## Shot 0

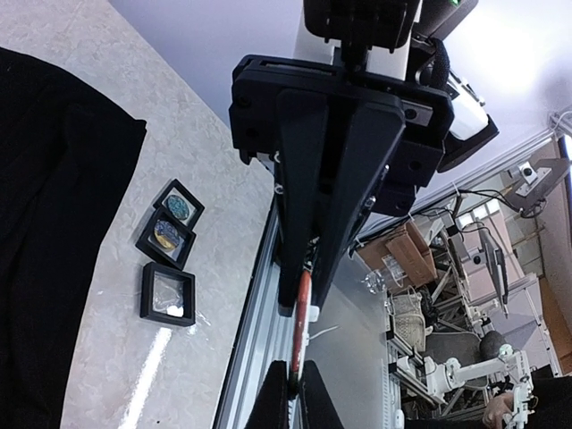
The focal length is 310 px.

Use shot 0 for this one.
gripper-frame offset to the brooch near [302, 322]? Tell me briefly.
Approximately 5mm right, 20mm up and 5mm forward.
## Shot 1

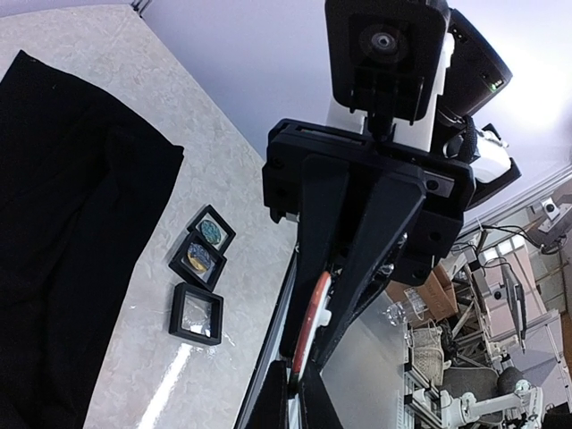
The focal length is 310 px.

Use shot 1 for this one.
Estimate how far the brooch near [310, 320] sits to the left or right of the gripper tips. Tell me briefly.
About 7mm right, I think.
